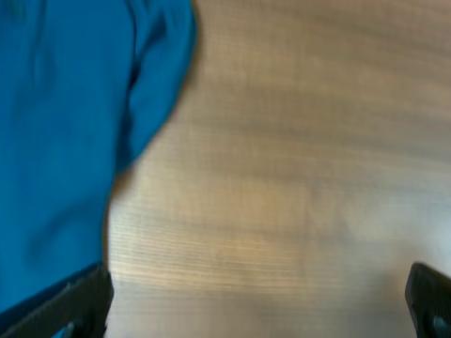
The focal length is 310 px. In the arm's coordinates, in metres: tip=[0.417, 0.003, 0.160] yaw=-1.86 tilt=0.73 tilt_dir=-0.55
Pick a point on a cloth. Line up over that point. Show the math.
Cloth: pixel (74, 64)
Where the gripper would land: (216, 256)
Gap right in the image ≈ -0.120 m
Gap up in the image ≈ 0.148 m
Image right, in the arm's axes = (cos(yaw), sin(yaw)) = (cos(-1.86), sin(-1.86)) = (-0.285, -0.958)
Image up, in the arm's axes = (-sin(yaw), cos(yaw)) = (0.958, -0.285)
Move = gap right × image right + gap up × image up = -0.120 × (-0.285, -0.958) + 0.148 × (0.958, -0.285) = (0.176, 0.073) m
Goal = tip + move = (0.417, 0.003) + (0.176, 0.073) = (0.593, 0.076) m
Length of the move = √(0.176² + 0.073²) = 0.191 m
Lined up before moving (within 0.02 m)? 0.191 ≥ 0.02, so no
